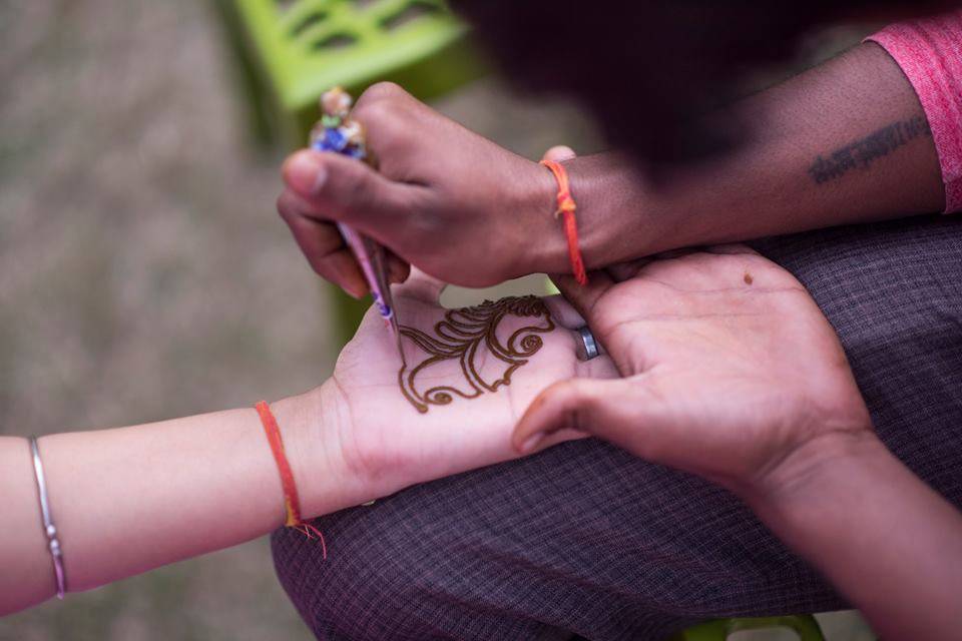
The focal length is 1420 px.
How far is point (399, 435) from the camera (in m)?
0.607
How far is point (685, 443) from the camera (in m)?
0.552
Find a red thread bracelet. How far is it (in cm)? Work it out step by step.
Pixel: (286, 477)
Opposite edges: (260, 403), (324, 557)
Apparent size = sqrt((324 - 260)**2 + (557 - 403)**2) = 167 px
Actual size ~ 7.2 cm
Distance = focal length * actual size / apparent size = 1420 * 7.2 / 167 = 61.2 cm
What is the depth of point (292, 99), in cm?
81.8
